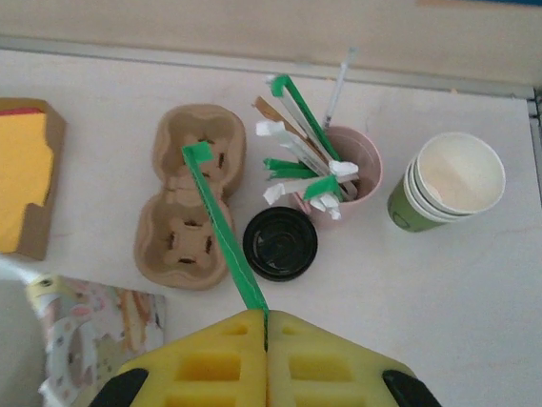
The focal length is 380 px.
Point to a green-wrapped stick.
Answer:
(219, 225)

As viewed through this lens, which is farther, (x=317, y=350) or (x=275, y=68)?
(x=275, y=68)

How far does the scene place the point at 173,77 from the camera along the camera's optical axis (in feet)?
1.862

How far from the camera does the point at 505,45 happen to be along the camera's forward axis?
1.742 ft

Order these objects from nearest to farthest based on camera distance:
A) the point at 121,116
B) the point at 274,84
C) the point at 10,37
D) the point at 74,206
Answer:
the point at 274,84 → the point at 74,206 → the point at 121,116 → the point at 10,37

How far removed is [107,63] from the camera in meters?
0.572

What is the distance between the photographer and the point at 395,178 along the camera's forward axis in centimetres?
52.8

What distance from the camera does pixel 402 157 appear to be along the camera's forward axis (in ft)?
1.768

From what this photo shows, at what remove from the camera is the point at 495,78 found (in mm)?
599

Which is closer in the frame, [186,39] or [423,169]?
[423,169]

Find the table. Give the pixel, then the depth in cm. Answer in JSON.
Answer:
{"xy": [491, 329], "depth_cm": 47.1}

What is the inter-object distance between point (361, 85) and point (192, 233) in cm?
34.2

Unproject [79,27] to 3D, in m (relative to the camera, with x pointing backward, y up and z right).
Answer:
(-0.570, 0.278, -0.302)

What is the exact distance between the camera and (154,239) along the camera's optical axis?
41.9cm

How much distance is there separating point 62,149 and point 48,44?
0.682 feet

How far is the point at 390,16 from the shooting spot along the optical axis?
50.5 cm

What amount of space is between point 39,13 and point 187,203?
409mm

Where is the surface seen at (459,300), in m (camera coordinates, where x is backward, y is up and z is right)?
(-0.480, -0.123, 0.238)

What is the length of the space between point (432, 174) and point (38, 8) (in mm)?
608
